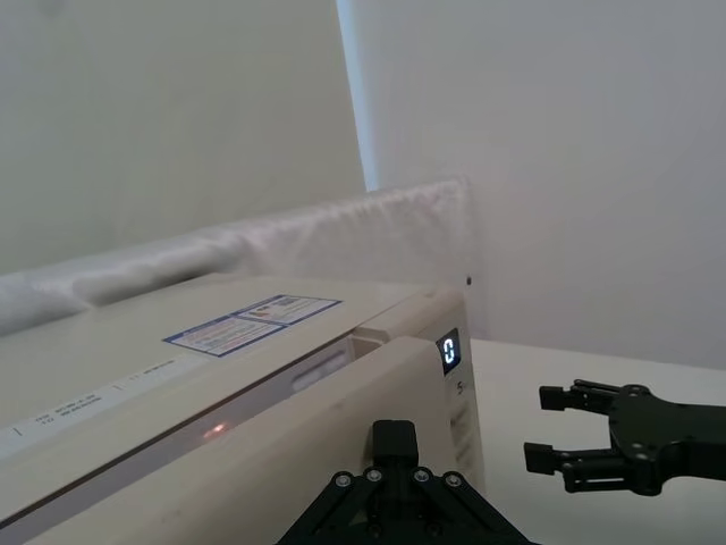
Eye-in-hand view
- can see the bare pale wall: yes
